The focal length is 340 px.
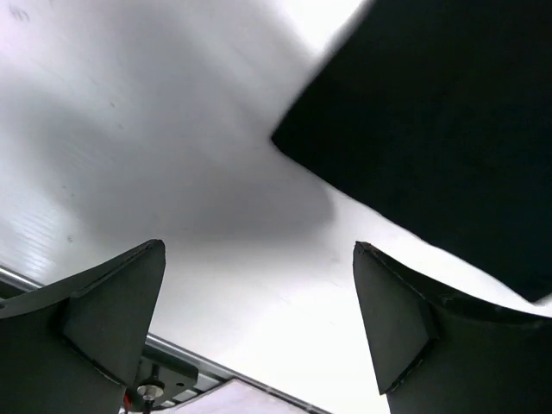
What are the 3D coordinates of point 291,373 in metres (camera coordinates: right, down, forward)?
(0.017, 0.127, 0.262)

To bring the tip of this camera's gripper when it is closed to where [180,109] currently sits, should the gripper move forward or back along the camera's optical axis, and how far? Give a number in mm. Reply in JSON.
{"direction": "back", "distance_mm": 20}

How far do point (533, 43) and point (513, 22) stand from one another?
0.038 ft

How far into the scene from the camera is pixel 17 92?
125 mm

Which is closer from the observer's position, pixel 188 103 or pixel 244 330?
pixel 188 103

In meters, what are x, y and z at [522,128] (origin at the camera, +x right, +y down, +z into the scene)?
(0.103, -0.033, 0.136)

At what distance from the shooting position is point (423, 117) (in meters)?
0.132

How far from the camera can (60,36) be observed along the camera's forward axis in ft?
0.371

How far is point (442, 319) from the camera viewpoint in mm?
71

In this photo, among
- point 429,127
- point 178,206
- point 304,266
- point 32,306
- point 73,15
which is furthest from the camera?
point 304,266

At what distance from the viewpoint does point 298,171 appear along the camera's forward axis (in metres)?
0.147

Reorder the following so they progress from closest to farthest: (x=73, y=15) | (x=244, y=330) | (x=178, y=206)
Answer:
1. (x=73, y=15)
2. (x=178, y=206)
3. (x=244, y=330)

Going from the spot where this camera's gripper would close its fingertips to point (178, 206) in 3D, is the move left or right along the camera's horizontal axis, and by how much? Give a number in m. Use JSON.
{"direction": "left", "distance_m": 0.037}

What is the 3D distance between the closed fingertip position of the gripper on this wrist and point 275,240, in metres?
0.025

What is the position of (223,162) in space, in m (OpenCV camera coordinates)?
(-0.019, -0.020, 0.144)

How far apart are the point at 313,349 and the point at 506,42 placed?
207 mm

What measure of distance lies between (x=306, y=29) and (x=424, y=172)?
0.079m

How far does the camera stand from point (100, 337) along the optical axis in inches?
3.75

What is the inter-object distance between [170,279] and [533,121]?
0.187m

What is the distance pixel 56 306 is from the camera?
0.253 ft

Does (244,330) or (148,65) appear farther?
(244,330)

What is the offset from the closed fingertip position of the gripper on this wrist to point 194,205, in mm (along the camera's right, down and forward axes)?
(-30, -19, 9)

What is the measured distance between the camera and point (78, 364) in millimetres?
85

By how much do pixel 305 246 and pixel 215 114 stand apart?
82mm

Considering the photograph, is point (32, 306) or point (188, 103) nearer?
point (32, 306)

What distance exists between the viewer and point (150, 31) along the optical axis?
112 mm

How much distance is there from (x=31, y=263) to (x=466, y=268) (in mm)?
240
